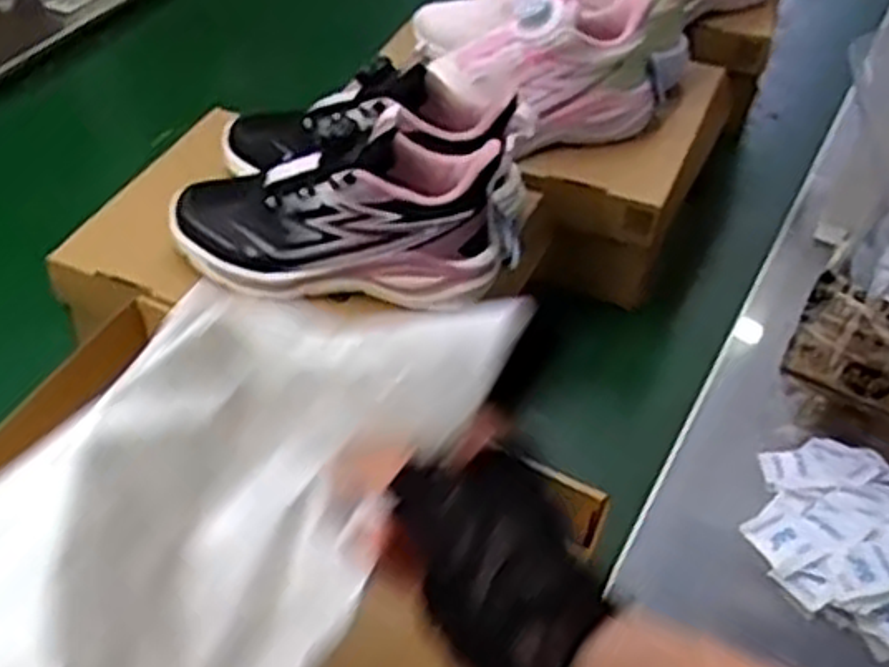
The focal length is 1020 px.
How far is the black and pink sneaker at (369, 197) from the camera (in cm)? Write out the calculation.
Edge pixels: (175, 199), (520, 232)
Physical size across the view ≈ 23.6 cm
Apparent size = √((520 − 175)² + (232 − 199)²) = 347 px
Depth = focal length × physical size / apparent size = 1020 × 23.6 / 347 = 69.4 cm
